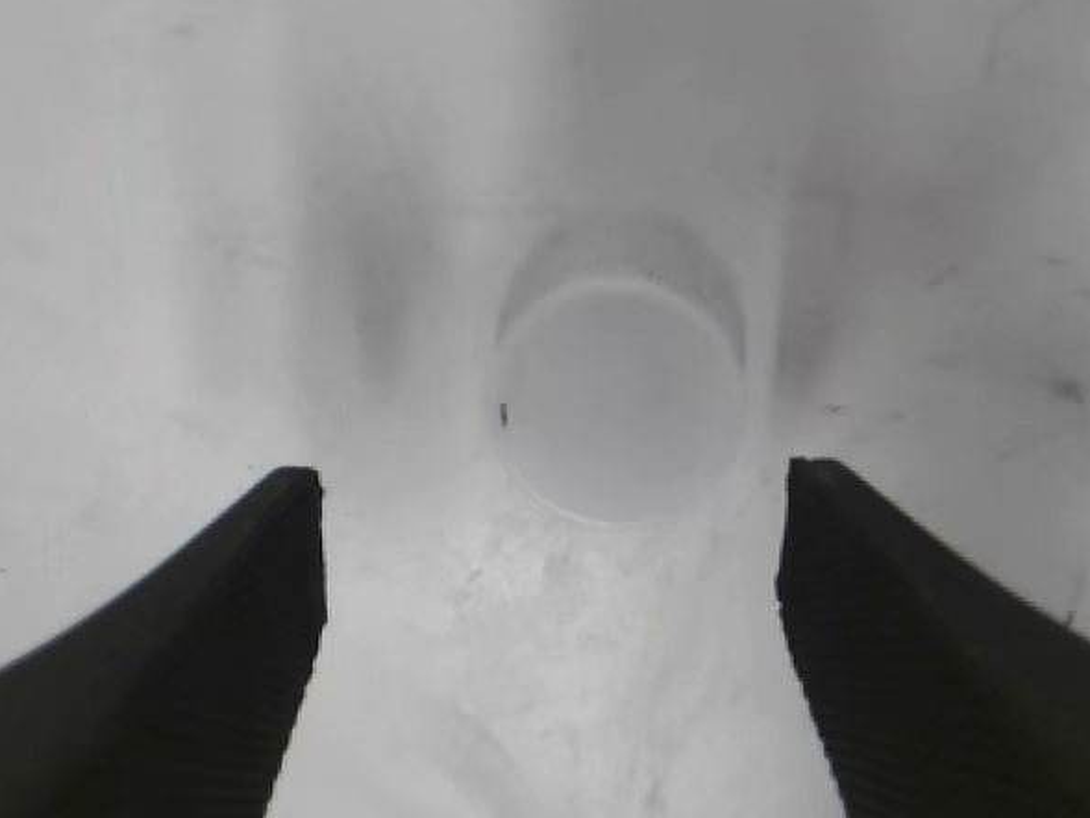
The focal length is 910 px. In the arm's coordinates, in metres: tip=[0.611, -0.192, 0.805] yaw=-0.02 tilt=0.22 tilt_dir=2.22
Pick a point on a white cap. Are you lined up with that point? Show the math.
White cap: pixel (619, 393)
Spot straight below the gripper: (573, 455)
Gap right in the image ≈ 0.007 m
Gap up in the image ≈ 0.011 m
Image right, in the arm's axes = (cos(yaw), sin(yaw)) = (cos(-0.02), sin(-0.02)) = (1.000, -0.020)
Image up, in the arm's axes = (-sin(yaw), cos(yaw)) = (0.020, 1.000)
Move = gap right × image right + gap up × image up = 0.007 × (1.000, -0.020) + 0.011 × (0.020, 1.000) = (0.007, 0.011) m
New position = tip + move = (0.611, -0.192) + (0.007, 0.011) = (0.618, -0.181) m
Distance to move = √(0.007² + 0.011²) = 0.013 m
Lined up (within 0.02 m)? 0.013 < 0.02, so yes
